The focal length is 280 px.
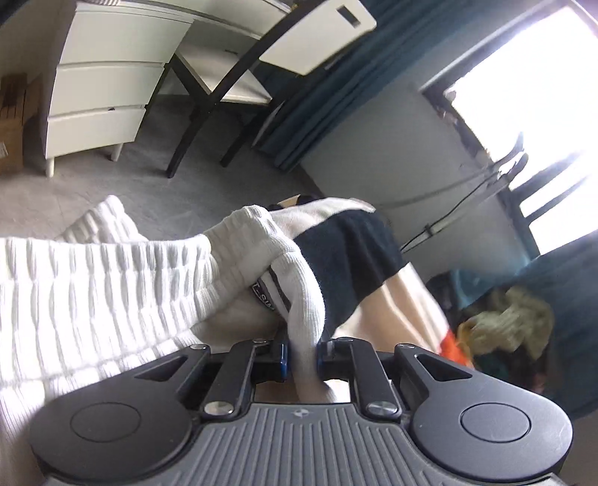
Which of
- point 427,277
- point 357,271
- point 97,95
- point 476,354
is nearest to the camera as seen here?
point 357,271

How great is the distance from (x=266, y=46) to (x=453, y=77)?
44.84 inches

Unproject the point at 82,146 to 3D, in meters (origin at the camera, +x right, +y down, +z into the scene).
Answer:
(-0.787, -0.403, 0.700)

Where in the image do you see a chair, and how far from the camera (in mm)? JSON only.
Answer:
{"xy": [239, 75], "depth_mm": 788}

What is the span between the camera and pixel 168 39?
0.58m

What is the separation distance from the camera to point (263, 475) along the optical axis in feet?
0.13

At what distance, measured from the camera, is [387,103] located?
4.382ft

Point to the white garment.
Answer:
(93, 299)

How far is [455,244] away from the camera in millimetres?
1349

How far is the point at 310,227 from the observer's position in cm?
28.9

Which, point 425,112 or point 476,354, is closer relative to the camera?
point 476,354

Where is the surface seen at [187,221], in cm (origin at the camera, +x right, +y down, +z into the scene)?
(-47.1, -15.6, 106.4)

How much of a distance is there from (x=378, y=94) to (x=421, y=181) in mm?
559

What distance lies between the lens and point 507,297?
1.10 meters

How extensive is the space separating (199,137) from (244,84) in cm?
45.5

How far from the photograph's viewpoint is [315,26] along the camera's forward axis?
685mm

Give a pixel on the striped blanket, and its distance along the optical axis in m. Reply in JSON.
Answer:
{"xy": [351, 258], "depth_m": 0.312}

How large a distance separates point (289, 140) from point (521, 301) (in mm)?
1563

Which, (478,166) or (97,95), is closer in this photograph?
(97,95)

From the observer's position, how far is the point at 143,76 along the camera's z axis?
64.8 cm
